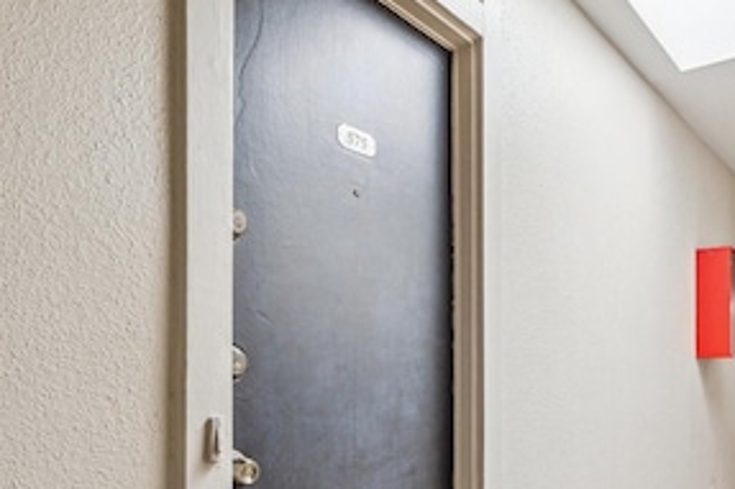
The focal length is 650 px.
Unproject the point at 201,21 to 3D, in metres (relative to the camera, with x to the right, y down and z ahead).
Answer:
(-0.25, -0.33, 1.15)

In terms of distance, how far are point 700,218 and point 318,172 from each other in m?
2.71

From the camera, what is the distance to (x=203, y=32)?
116cm

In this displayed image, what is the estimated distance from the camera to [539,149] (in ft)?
6.63

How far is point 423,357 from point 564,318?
67 centimetres

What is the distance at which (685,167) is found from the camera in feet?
10.5

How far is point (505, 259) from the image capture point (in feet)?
5.90

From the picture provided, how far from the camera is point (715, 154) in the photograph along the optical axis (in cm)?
370

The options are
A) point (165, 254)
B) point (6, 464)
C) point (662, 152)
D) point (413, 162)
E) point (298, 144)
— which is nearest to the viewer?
point (6, 464)

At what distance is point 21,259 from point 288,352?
1.64 ft

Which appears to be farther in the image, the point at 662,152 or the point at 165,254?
the point at 662,152

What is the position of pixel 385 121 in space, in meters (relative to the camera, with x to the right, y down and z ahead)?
(0.06, -0.27, 1.59)

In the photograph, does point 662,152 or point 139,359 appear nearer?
point 139,359

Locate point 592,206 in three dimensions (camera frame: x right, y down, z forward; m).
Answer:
(0.82, -0.13, 2.28)

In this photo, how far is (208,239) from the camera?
3.64ft

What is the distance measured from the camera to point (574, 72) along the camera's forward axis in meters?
2.28

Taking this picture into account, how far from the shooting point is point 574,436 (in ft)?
6.58

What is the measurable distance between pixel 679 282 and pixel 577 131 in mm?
1196

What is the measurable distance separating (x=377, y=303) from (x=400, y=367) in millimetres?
168

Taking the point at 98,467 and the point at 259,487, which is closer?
the point at 98,467

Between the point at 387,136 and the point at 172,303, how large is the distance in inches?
28.1

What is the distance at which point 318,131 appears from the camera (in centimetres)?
142

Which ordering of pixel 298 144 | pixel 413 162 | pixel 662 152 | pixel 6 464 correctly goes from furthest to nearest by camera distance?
pixel 662 152 → pixel 413 162 → pixel 298 144 → pixel 6 464
